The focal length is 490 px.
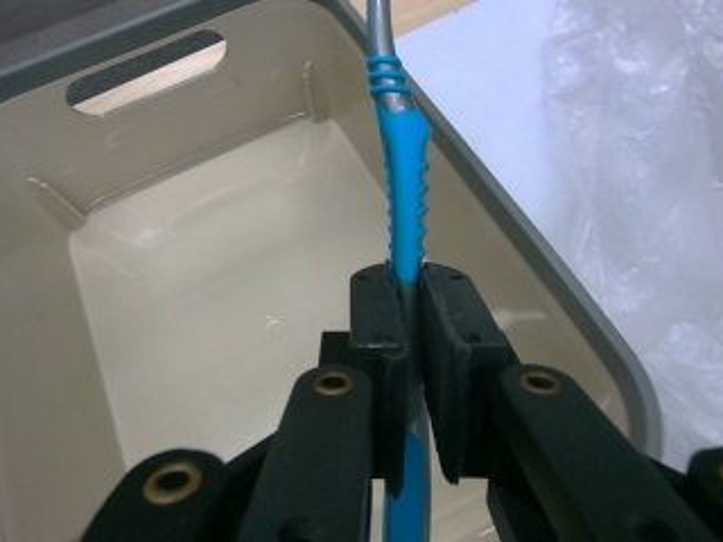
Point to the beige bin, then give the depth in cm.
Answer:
[12, 339], 19.2 cm

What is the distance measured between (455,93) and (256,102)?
0.407 ft

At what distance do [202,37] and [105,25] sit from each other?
4.915 feet

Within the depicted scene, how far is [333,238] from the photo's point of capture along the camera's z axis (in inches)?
10.50

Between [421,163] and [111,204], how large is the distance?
25.6cm

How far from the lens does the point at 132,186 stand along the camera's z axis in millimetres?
290

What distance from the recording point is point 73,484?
7.29 inches

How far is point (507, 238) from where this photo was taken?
173 millimetres

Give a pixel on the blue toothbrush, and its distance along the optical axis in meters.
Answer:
[407,213], 0.088 meters

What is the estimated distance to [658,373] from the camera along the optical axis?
8.80 inches

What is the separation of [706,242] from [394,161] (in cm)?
23.6

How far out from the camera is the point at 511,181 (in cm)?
27.7

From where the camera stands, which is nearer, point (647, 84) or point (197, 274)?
point (197, 274)

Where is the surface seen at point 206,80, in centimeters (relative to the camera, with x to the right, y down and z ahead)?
(-8.3, -10.3, 26.3)

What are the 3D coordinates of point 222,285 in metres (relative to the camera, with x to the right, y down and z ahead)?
(-0.073, 0.008, 0.260)

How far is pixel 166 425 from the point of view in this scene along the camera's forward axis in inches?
9.10

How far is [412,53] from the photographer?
0.33 metres

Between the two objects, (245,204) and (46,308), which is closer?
(46,308)

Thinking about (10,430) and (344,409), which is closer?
(344,409)
